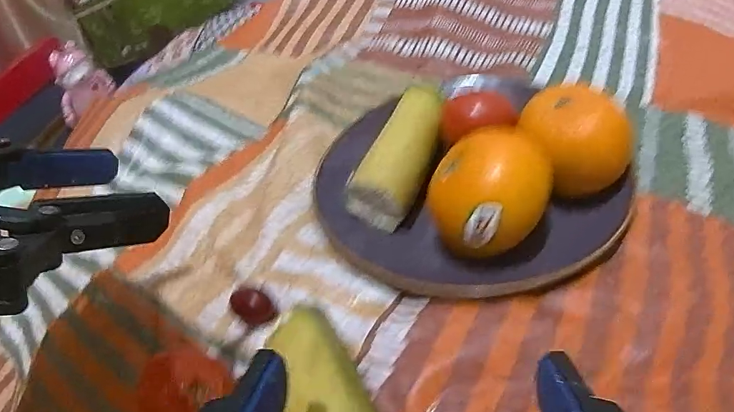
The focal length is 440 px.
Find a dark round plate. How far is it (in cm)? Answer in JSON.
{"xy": [574, 236], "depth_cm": 20.9}
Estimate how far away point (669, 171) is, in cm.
24.3
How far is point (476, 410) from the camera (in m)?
0.165
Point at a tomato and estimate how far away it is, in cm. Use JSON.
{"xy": [467, 113], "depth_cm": 24.8}
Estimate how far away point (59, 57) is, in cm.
66.9
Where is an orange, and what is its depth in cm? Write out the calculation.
Position in the image: (491, 188)
Edge pixels: (441, 239), (536, 145)
Size in the image = sqrt((536 - 441)^2 + (239 - 145)^2) = 134 px
Physical size: about 6.3 cm
Distance from the camera = focal length * physical size / size in the image = 440 * 6.3 / 134 = 20.7 cm
